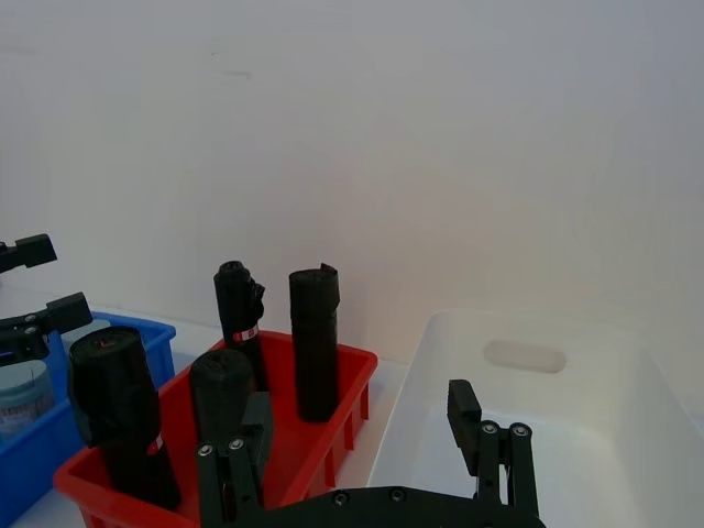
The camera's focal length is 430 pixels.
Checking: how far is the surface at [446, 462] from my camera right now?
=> Around 41 centimetres.
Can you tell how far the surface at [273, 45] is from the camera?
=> The camera is 48 centimetres from the surface at [273, 45].
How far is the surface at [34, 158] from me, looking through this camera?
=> Depth: 66 centimetres.
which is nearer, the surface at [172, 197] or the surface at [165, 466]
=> The surface at [165, 466], I think.
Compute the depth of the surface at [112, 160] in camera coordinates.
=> I'd estimate 61 centimetres.
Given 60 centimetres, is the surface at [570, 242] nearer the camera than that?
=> Yes.
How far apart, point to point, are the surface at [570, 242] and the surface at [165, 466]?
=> That's roughly 43 centimetres.
